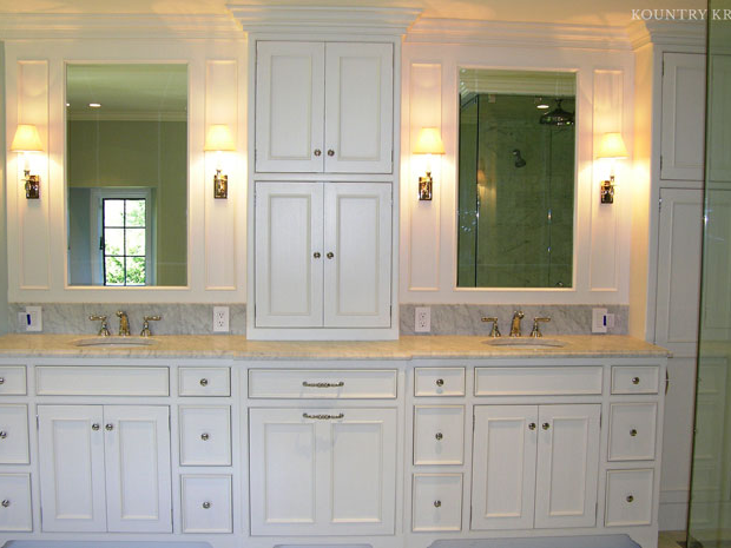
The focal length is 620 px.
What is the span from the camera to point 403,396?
9.24ft

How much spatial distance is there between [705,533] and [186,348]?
215cm

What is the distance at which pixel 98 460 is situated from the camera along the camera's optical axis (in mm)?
2800

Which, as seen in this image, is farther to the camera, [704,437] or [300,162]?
[300,162]

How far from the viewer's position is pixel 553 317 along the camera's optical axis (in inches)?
132

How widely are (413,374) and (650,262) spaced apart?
140 centimetres

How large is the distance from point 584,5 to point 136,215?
8.11 feet

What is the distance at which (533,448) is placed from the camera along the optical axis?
2880 mm

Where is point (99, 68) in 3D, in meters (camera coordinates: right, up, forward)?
(-1.39, 1.07, 3.21)

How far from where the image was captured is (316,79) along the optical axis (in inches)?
117

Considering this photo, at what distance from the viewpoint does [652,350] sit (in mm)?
2933

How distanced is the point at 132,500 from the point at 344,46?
2.35 meters

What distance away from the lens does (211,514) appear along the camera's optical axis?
2825 mm

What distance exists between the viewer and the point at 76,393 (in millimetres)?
2790

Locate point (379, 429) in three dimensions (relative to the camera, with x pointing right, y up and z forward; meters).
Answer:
(0.06, -0.71, 2.82)

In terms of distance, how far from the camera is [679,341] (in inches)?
126

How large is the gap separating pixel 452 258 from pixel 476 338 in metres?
0.44

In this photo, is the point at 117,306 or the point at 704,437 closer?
the point at 704,437

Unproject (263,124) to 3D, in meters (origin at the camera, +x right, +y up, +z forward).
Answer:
(-0.49, 0.72, 2.96)

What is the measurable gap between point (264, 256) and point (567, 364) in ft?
5.01
